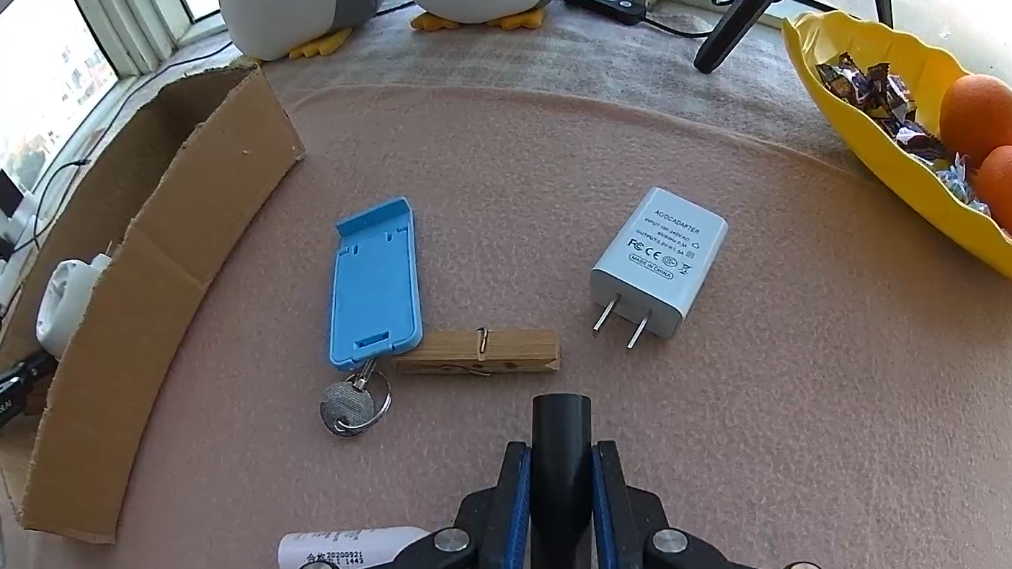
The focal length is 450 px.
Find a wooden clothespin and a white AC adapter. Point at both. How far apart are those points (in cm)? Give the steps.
Wooden clothespin: at (479, 354), depth ≈ 14.8 cm
White AC adapter: at (659, 266), depth ≈ 14.7 cm
Difference across the image ≈ 6.7 cm
Depth difference = 14.8 - 14.7 = 0.1 cm
Distance = √(difference across the image² + depth difference²) = √(6.7² + 0.1²) = 6.7 cm
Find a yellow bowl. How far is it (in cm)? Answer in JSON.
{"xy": [883, 50], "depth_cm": 20.3}
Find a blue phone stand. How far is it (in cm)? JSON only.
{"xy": [375, 280], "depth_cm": 16.3}
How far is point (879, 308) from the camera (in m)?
0.163
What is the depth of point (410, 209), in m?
0.186
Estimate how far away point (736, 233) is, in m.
0.179
